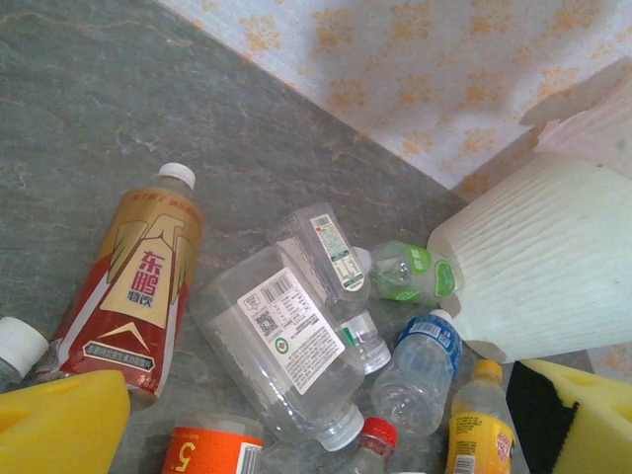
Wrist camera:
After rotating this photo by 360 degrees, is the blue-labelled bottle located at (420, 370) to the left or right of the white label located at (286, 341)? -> right
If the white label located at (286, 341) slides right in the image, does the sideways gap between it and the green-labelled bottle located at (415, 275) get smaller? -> yes
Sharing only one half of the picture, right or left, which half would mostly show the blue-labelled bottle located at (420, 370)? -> right
